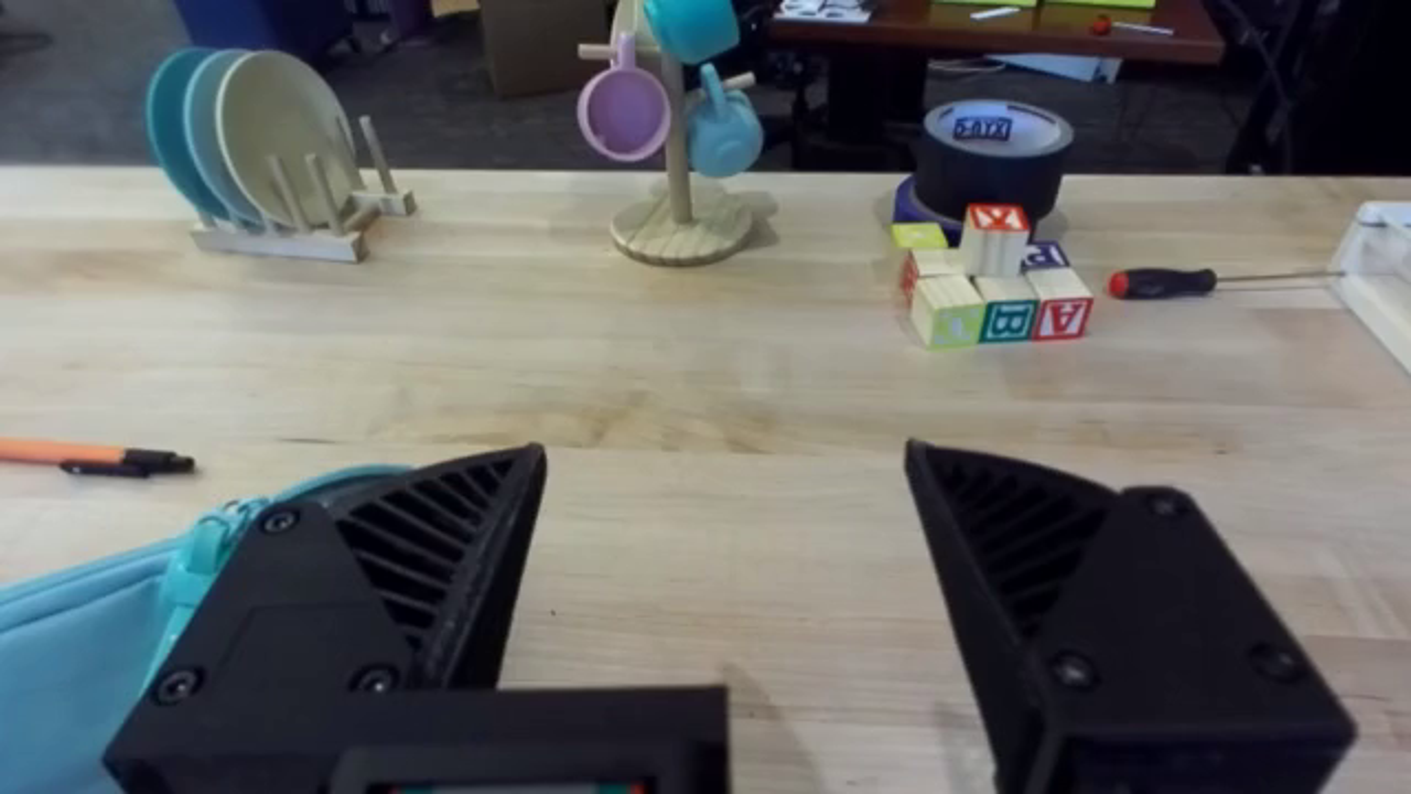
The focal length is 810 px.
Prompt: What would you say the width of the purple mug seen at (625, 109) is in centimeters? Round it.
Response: 5

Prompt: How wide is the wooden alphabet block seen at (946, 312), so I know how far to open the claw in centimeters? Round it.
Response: 4

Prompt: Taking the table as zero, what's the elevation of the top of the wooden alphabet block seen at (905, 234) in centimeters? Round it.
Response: 3

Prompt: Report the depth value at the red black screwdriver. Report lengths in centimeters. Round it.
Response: 49

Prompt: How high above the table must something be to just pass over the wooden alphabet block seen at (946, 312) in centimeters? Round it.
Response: 3

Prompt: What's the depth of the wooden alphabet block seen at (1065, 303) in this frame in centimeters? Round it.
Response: 45

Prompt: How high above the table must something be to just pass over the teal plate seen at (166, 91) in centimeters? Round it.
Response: 12

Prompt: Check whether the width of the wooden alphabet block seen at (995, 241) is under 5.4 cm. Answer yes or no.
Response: Yes

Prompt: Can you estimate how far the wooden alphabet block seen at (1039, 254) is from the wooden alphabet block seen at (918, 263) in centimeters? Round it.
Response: 7

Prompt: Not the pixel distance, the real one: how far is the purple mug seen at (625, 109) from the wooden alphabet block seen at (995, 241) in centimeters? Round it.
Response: 23

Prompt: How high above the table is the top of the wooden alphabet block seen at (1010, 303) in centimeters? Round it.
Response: 3

